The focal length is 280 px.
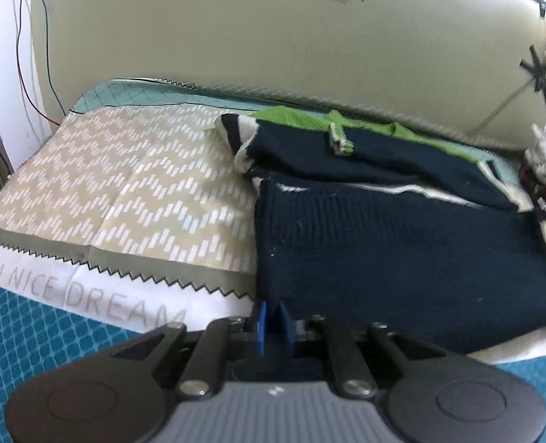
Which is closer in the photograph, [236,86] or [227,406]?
[227,406]

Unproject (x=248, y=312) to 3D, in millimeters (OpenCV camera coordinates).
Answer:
(-16, 58, 172)

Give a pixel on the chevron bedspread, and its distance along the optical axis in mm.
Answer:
[121,194], 229 mm

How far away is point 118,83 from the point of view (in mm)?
386

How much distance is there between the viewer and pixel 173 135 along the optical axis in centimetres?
29.9

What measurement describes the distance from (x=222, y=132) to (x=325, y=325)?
257 millimetres

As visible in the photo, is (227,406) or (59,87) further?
(59,87)

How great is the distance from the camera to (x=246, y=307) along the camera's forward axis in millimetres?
173

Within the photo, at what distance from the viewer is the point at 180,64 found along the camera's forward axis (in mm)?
393

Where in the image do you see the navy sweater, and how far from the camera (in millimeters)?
(399, 246), 201 millimeters

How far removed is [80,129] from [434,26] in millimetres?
577

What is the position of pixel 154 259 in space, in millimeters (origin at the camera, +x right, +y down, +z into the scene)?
(-85, 27, 187)

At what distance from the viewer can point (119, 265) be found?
0.179m

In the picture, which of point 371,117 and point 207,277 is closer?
point 207,277

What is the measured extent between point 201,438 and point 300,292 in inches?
5.03

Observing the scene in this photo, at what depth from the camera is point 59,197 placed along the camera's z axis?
0.219 m

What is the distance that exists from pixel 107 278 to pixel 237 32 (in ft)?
1.290

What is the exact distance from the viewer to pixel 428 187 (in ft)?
0.946

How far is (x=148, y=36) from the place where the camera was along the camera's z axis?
1.147 feet
